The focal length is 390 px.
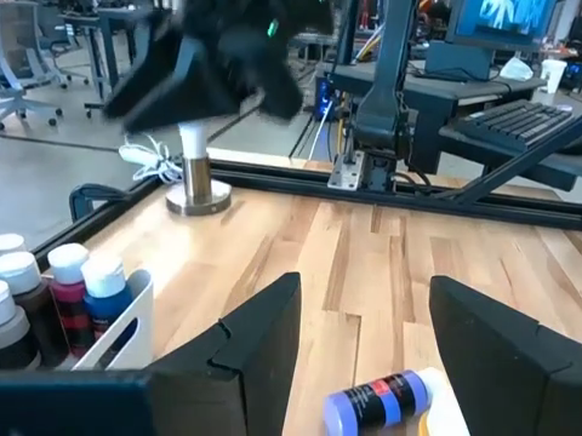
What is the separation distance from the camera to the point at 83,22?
3730 mm

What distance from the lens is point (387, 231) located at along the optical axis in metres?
0.571

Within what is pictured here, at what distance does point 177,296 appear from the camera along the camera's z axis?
43.9cm

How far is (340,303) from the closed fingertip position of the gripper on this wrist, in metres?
0.333

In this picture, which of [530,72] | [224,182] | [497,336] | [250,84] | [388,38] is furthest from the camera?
[530,72]

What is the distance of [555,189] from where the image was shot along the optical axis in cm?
73.3

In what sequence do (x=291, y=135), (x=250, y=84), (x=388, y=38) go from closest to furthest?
(x=250, y=84), (x=388, y=38), (x=291, y=135)

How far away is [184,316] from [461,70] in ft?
3.237

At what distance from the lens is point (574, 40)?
12.972 ft

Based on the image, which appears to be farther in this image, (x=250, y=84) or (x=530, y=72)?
(x=530, y=72)

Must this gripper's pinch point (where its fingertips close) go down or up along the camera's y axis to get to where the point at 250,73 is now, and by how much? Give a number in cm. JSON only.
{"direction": "up", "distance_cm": 10.9}

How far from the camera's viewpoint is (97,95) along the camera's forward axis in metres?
4.232

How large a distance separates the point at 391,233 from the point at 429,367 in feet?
0.812

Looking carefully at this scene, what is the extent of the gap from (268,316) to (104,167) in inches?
123.62

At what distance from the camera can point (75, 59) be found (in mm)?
4304

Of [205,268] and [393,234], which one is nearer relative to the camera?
[205,268]

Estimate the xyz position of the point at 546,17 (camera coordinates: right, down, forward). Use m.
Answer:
(0.698, -0.551, 1.005)

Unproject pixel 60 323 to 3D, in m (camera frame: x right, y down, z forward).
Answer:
(-0.188, 0.087, 0.339)

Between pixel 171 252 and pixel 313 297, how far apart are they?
19.6 cm

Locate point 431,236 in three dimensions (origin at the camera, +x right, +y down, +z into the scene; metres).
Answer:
(0.208, 0.028, 0.564)

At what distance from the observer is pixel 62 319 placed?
33.7 centimetres

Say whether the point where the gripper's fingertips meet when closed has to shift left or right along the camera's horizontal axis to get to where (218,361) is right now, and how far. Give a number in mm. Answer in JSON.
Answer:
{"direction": "left", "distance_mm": 32}

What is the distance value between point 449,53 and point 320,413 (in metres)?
1.017

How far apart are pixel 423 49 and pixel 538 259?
2.541ft

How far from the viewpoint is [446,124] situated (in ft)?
2.903

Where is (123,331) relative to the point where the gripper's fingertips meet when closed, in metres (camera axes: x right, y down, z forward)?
(-0.145, 0.064, 0.196)

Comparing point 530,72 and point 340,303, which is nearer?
point 340,303
